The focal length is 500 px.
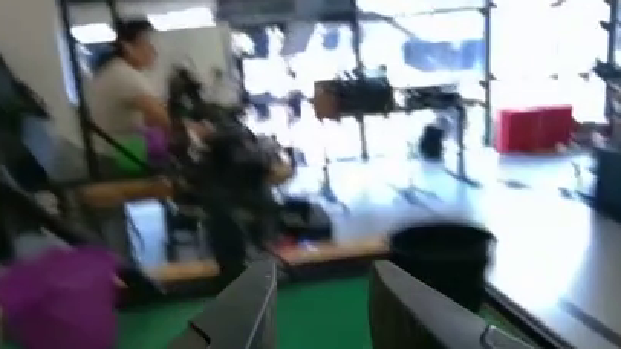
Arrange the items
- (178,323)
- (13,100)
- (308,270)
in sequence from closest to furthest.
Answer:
(178,323) < (308,270) < (13,100)

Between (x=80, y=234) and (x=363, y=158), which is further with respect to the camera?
(x=363, y=158)

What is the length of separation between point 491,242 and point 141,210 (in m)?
1.748

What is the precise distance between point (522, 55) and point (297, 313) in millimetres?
4105

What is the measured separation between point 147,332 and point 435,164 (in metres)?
3.909

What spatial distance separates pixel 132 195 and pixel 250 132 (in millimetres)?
1444

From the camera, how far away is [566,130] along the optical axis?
441.0 centimetres

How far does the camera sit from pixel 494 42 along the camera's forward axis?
4205 mm

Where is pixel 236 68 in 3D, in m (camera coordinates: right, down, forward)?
(-0.475, -0.670, 3.182)

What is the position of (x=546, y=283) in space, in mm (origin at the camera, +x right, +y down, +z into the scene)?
(1195, 556, 2542)

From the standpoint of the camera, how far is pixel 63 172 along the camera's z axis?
2.230 metres

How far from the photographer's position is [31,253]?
2.634ft

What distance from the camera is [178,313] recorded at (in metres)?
0.790

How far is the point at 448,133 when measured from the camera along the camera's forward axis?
14.170 feet

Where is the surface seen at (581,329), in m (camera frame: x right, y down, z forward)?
(1.139, 0.654, 2.097)

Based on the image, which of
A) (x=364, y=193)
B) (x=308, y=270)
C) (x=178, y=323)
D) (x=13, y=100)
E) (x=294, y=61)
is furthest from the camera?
(x=364, y=193)

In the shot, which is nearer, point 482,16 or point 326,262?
point 326,262

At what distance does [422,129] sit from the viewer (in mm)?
4274

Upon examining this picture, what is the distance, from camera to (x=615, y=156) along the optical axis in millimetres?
3454

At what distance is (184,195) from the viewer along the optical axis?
0.643 m

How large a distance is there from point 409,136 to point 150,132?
2.520m

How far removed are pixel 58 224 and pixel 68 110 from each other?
1987 millimetres

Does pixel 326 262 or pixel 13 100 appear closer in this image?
pixel 326 262
